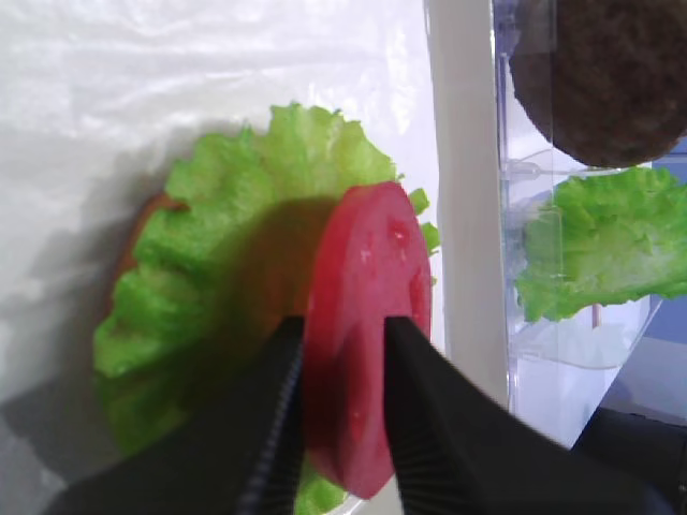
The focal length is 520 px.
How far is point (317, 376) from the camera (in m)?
0.102
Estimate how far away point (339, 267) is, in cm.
10.7
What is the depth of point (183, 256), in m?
0.114
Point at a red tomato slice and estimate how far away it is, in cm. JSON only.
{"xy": [370, 276], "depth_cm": 12.3}
